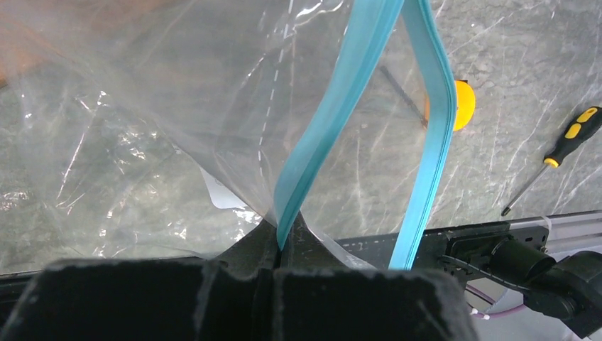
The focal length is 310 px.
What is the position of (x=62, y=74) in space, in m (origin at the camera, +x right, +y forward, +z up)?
(-0.182, 0.232, 0.075)

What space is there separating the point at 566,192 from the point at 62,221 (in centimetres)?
66.9

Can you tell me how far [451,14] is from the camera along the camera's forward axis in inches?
13.04

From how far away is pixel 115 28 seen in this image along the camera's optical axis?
229 millimetres

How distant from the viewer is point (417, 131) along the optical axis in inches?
14.00

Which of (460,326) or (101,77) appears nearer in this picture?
(460,326)

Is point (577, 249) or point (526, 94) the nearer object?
point (526, 94)

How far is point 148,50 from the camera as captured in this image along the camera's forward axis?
24.6cm

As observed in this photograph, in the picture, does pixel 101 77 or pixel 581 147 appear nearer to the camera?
pixel 101 77

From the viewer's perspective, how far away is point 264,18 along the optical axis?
10.61 inches

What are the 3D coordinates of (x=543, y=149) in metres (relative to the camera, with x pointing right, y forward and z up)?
(0.353, 0.440, 0.033)

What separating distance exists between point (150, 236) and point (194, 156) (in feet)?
0.28

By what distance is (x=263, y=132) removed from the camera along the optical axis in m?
0.30

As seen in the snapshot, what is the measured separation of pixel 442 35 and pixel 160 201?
34.0cm

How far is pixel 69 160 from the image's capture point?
0.25m

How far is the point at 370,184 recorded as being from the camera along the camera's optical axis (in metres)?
0.35

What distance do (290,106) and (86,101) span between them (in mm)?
171
